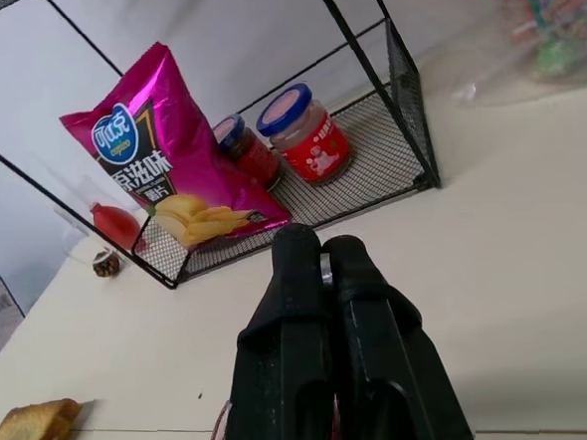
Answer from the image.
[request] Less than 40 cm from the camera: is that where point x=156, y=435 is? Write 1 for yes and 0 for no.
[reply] 1
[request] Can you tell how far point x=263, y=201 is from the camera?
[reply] approximately 37.4 cm
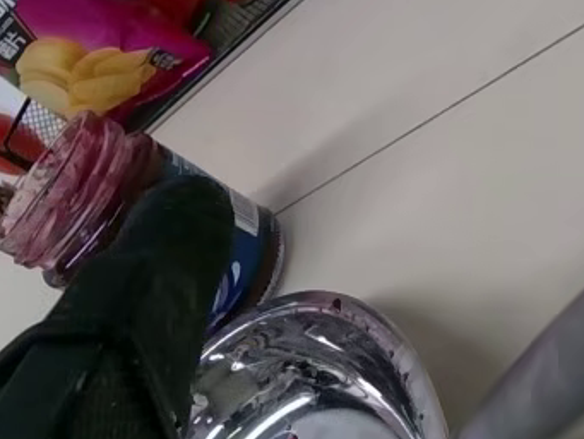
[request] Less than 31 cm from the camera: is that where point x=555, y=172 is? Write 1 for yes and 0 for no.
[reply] 1
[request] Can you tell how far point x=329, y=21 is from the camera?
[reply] approximately 34.6 cm
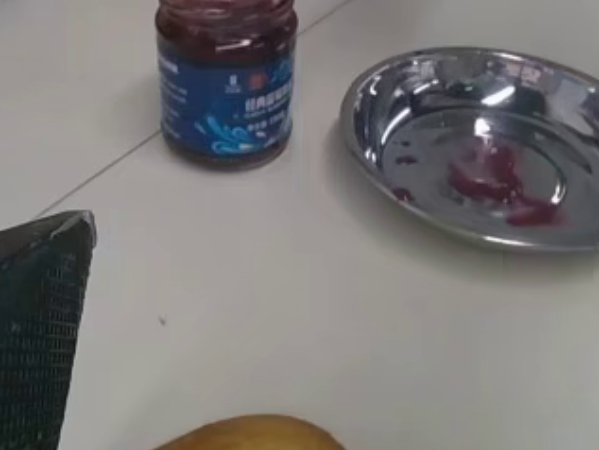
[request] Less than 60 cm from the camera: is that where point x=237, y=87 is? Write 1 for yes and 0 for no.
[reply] 1
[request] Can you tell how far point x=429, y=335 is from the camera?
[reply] approximately 26.7 cm
